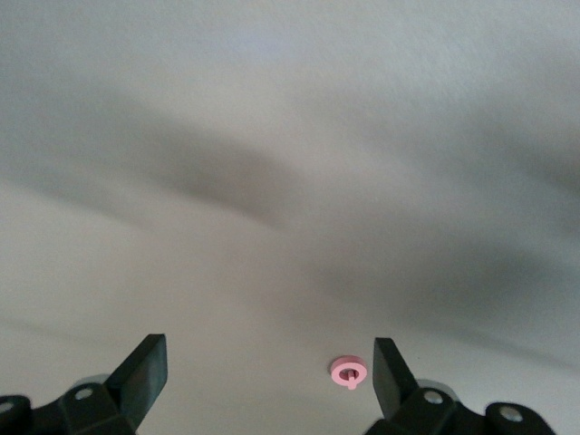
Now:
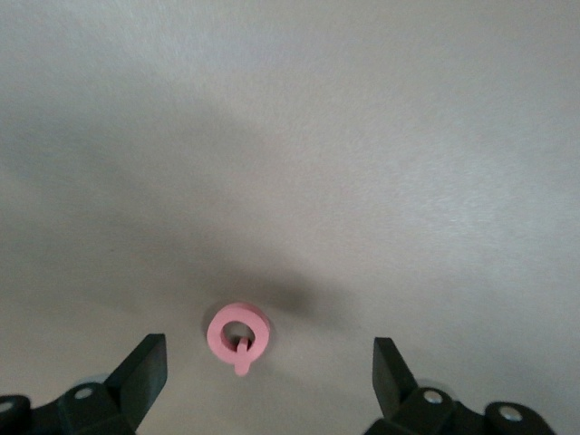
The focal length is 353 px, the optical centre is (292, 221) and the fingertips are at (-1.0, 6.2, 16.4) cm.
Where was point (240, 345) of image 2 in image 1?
[350, 377]
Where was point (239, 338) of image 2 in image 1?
[348, 373]
